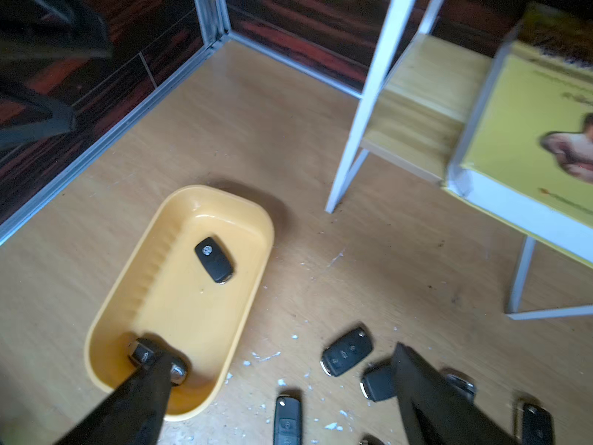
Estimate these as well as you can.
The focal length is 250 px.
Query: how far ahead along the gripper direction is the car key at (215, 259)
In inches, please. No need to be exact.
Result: 9 in
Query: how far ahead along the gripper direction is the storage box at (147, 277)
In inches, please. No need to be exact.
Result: 9 in
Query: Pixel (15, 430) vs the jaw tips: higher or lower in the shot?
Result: Lower
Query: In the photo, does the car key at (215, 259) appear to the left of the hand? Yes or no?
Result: Yes
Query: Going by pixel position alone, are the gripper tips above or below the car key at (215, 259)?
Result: Below
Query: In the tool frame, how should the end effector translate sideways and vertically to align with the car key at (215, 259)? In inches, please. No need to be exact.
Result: Left by 4 in, down by 5 in
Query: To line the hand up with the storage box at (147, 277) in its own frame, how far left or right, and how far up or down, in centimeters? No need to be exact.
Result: Left by 19 cm, down by 14 cm
